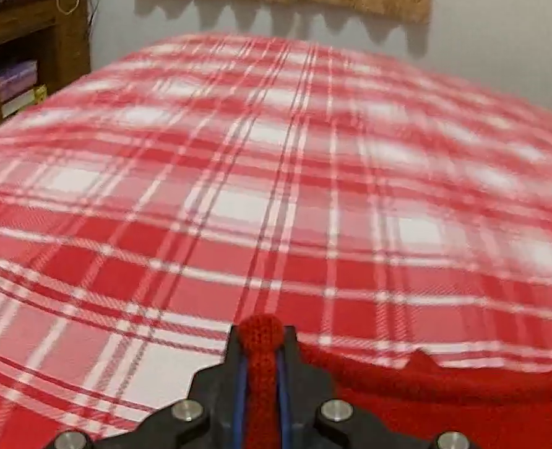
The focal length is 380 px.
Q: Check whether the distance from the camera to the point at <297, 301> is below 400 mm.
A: Yes
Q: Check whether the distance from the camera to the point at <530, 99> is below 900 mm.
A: No
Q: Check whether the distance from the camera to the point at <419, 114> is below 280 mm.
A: No
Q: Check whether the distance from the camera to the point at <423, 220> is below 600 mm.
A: Yes
